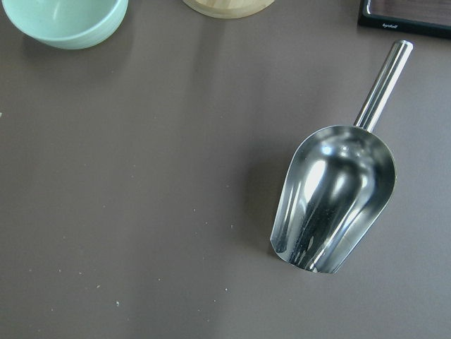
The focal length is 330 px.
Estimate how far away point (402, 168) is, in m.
0.345
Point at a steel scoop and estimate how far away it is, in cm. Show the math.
Pixel: (335, 200)
Edges: (296, 266), (408, 41)
Span in the image = sqrt((408 - 296)**2 + (266 - 41)**2) = 251 px
True span ~ 23.9 cm
Depth = focal length * true span / span in the image = 330 * 23.9 / 251 = 31.4 cm
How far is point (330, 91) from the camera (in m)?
0.363
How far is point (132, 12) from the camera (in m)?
0.392
